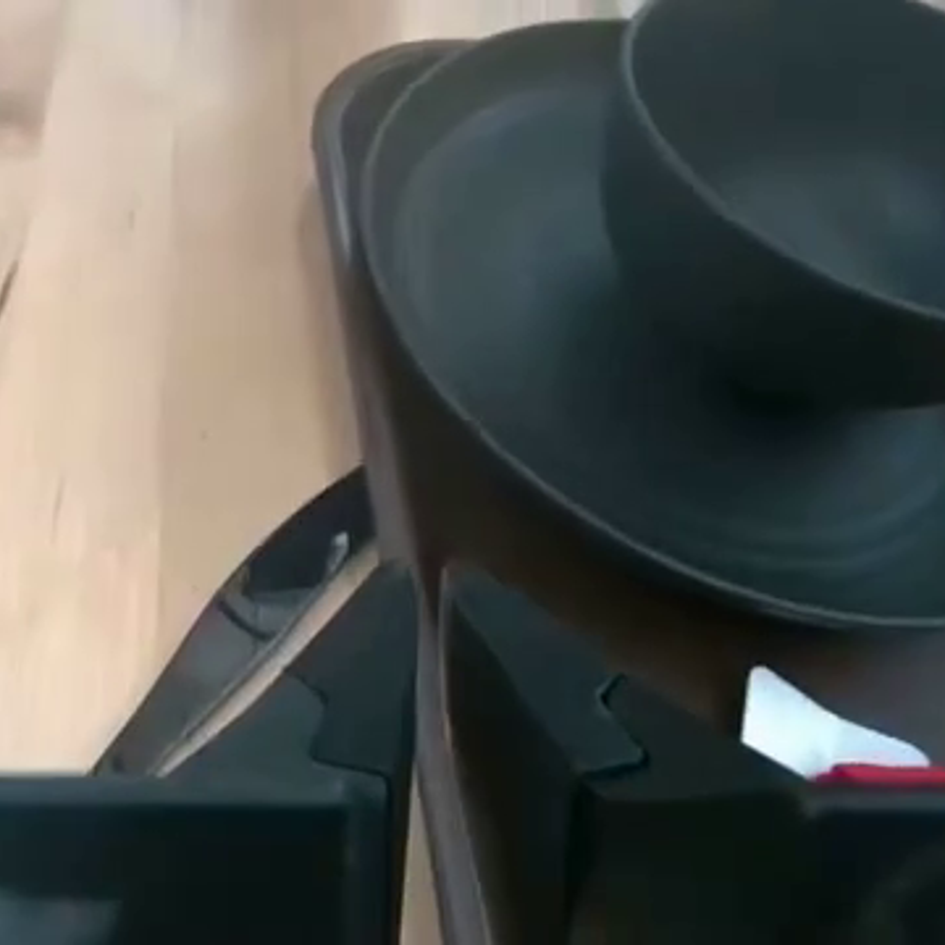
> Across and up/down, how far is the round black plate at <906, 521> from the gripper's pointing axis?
15.2 centimetres to the right, 4.5 centimetres down
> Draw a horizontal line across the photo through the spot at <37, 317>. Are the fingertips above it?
no
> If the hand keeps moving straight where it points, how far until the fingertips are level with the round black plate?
approximately 13.0 centimetres
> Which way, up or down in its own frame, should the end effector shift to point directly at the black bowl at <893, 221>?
up
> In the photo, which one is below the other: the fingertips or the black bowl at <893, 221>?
the fingertips
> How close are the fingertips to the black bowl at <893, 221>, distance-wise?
approximately 25.9 centimetres
